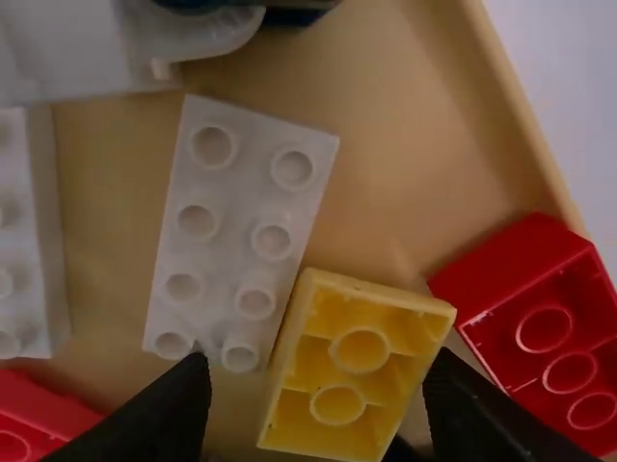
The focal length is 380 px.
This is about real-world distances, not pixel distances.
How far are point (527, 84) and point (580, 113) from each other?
16 mm

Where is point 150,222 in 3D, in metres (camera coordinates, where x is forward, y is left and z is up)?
(0.090, 0.040, 0.003)

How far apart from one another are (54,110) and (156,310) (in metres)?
0.048

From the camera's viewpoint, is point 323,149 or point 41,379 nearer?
point 323,149

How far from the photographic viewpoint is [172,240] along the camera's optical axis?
8.2 centimetres

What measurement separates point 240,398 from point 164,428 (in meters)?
0.038

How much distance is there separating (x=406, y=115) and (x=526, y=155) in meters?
0.031

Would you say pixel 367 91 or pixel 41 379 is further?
pixel 41 379

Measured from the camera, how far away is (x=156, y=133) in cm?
8.2

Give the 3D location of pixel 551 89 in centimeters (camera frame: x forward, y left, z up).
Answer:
(8.4, -5.3, 3.3)

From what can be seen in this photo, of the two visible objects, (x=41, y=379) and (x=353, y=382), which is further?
(x=41, y=379)

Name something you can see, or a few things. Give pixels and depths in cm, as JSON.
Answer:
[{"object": "red block", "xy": [579, 337], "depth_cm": 8.6}, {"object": "white block", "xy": [231, 226], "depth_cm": 8.1}, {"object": "yellow block", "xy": [339, 403], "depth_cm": 8.5}]

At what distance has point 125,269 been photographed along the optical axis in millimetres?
94

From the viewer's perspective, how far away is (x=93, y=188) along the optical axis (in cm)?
8.6

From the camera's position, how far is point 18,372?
102 millimetres

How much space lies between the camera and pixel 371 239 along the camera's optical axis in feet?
0.309

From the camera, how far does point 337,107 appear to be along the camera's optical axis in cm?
8.2

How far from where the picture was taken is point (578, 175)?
0.093m
